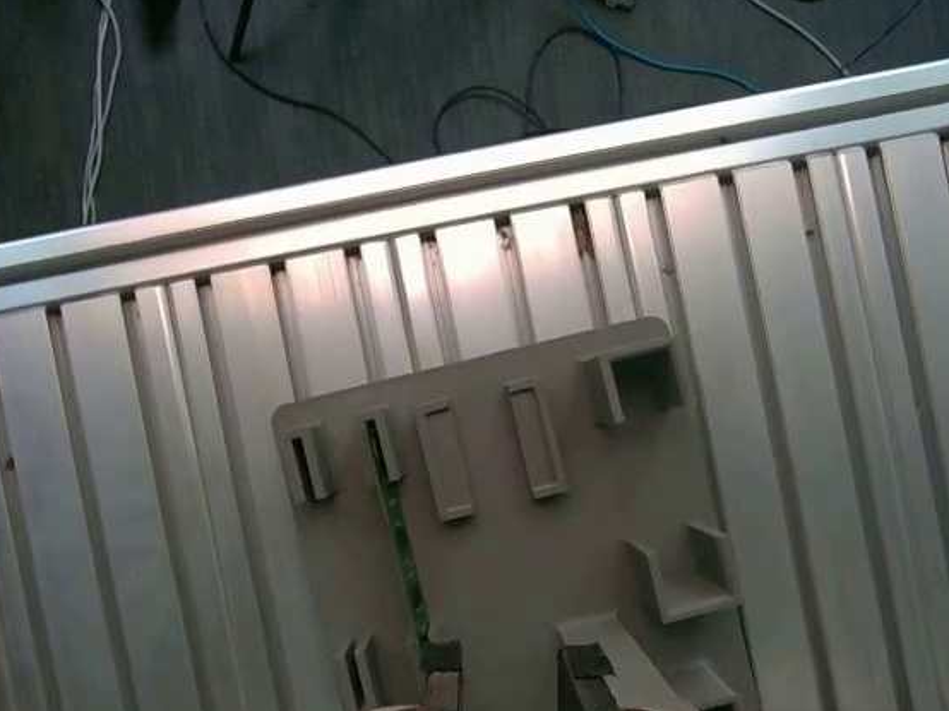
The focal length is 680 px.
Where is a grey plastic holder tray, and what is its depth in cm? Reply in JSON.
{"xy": [549, 461], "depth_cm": 33.5}
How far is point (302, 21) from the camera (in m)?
1.19
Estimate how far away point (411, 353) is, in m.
0.35
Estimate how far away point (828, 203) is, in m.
0.35
